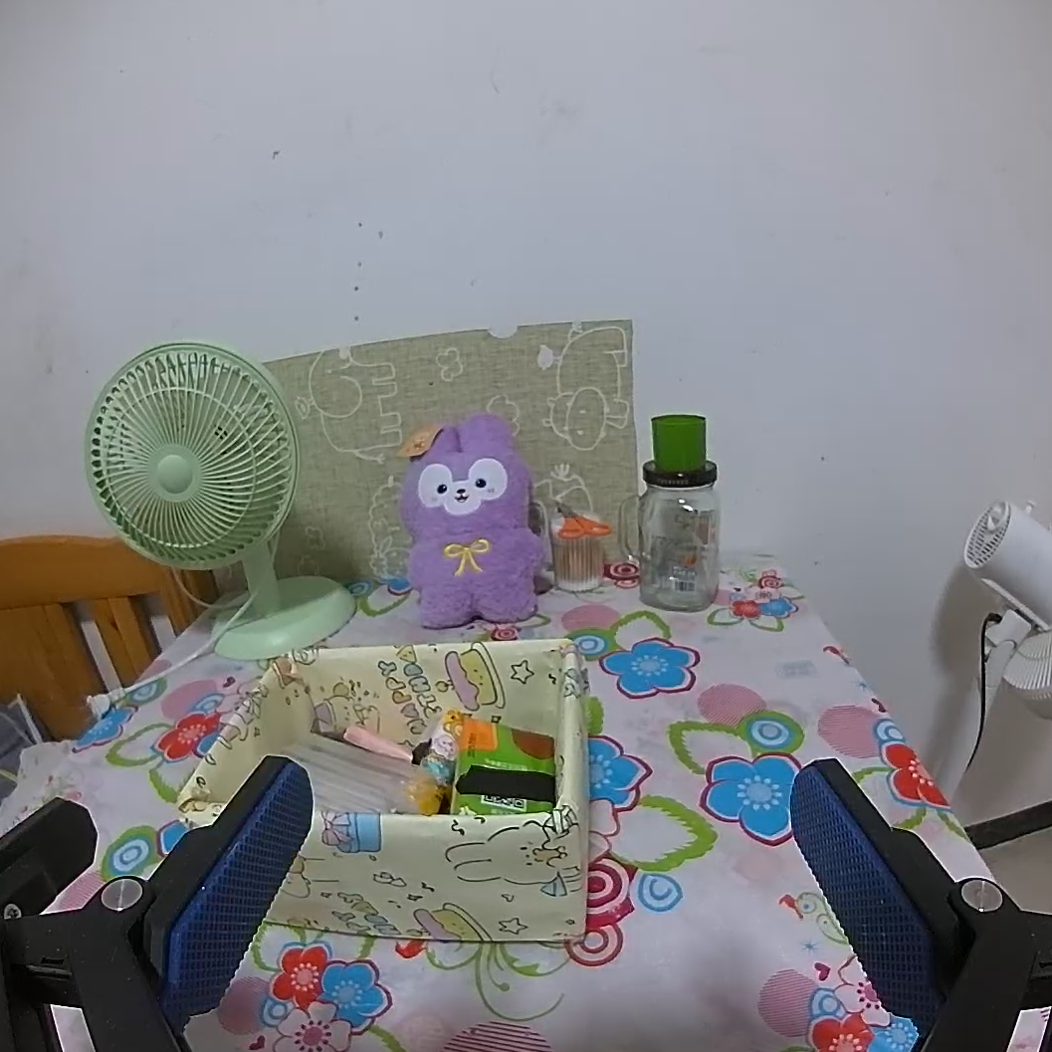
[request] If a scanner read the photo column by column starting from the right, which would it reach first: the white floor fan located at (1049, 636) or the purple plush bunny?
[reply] the white floor fan
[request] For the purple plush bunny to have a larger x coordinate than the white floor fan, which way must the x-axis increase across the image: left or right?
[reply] left
